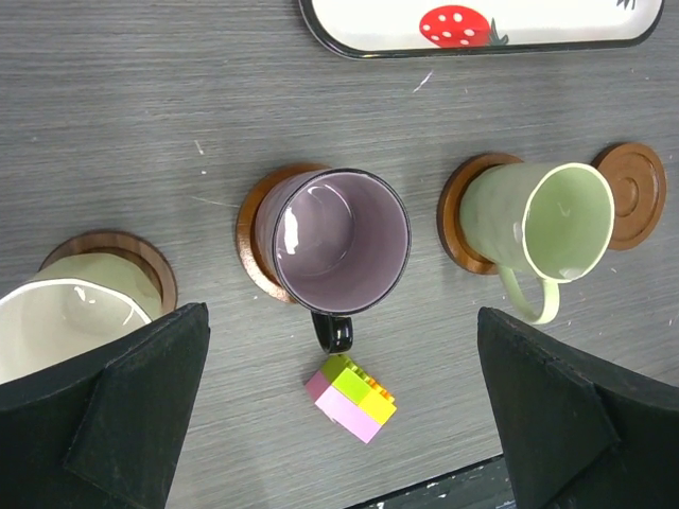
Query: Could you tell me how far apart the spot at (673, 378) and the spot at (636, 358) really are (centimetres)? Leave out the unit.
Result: 8.0
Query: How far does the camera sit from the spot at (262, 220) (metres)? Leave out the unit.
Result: 0.303
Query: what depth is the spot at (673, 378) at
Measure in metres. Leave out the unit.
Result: 0.552
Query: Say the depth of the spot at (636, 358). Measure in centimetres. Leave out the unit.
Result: 52.2
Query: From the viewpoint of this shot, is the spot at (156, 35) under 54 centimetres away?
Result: Yes.
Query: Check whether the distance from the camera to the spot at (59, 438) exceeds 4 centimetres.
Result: Yes.
